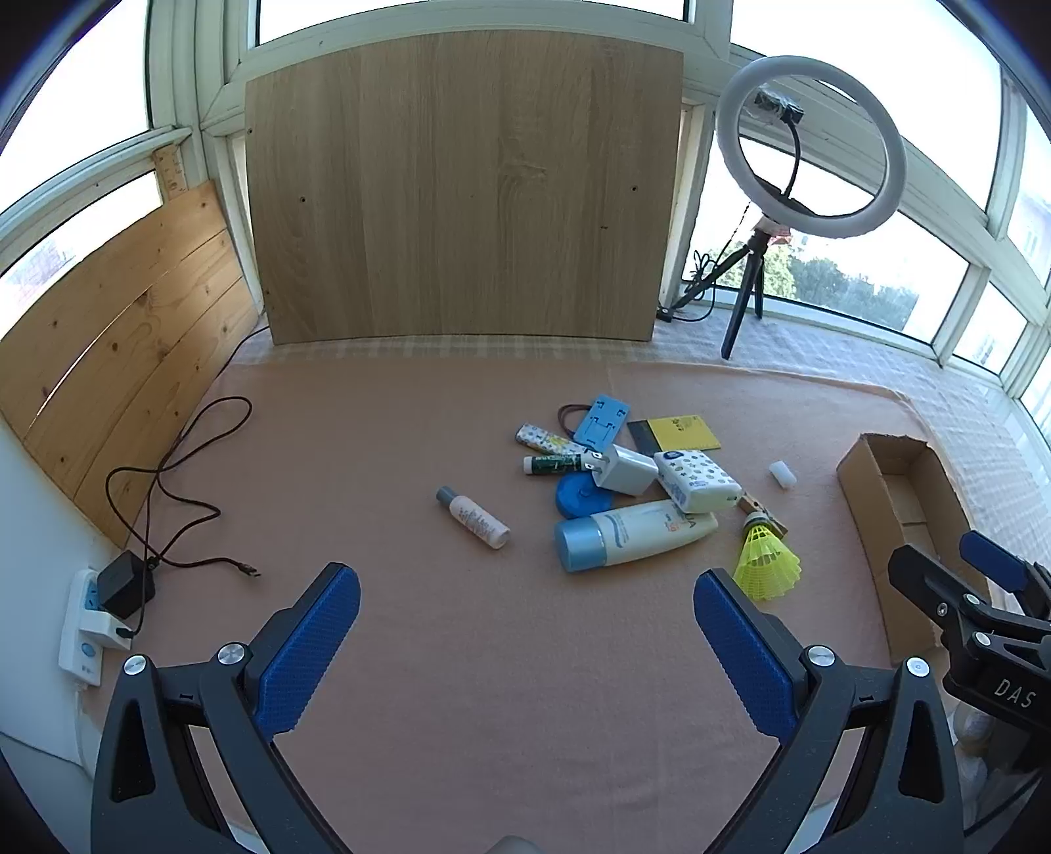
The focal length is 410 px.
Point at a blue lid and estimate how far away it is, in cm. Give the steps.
Location: (578, 538)
Opposite edges: (573, 519), (586, 569)
Span in pixels = √((586 − 573)² + (569 − 519)²) = 52 px
Real span ≈ 4.4 cm
Distance = focal length × real span ÷ span in pixels = 410 × 4.4 ÷ 52 = 34.7 cm
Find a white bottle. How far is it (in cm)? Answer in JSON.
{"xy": [632, 532], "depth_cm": 33.3}
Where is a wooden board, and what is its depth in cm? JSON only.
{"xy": [443, 182], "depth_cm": 37.1}
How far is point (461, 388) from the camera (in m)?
0.487
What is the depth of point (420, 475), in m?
0.401
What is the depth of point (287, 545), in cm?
33.6
